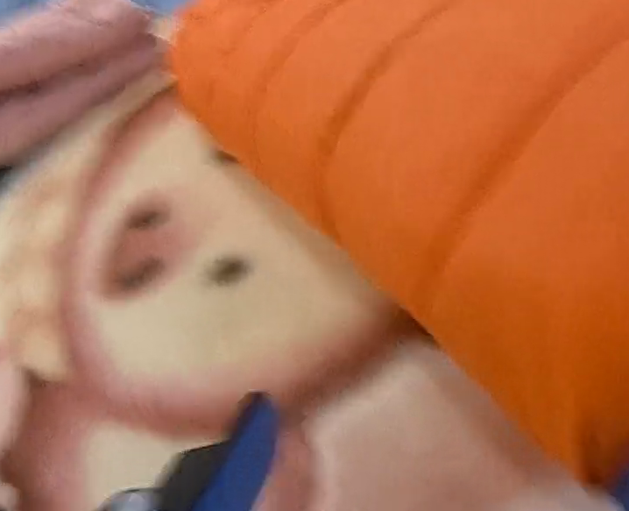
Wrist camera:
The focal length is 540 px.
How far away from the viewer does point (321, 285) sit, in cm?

about 20.7 centimeters

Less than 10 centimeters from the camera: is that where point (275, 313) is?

no

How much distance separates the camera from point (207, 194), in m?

about 0.277 meters

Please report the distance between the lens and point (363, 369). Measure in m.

about 0.176 meters

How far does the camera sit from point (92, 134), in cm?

about 38.4 centimeters

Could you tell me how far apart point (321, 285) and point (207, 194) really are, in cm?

about 10.2 centimeters

